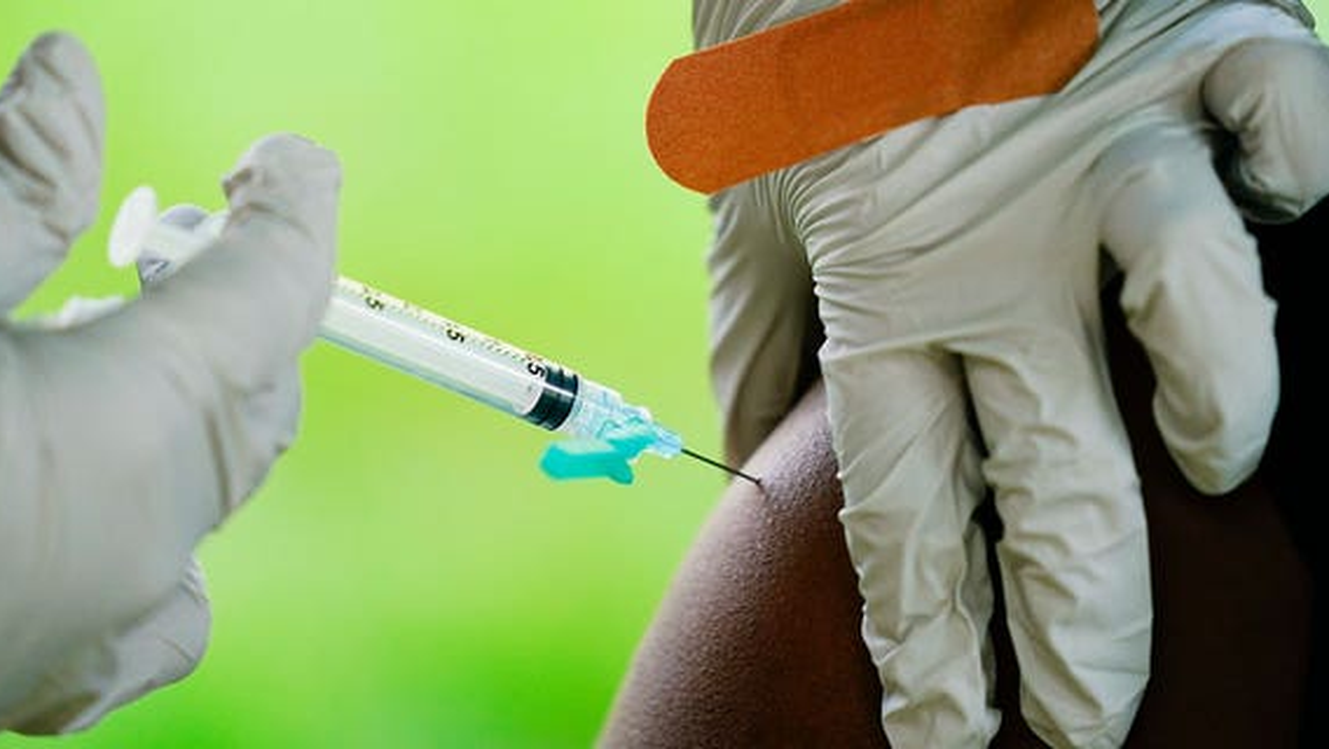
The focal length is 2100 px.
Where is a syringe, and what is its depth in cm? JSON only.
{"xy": [443, 356], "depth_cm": 33.1}
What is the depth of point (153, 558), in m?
0.25
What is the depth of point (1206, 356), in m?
0.27
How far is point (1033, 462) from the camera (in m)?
0.29
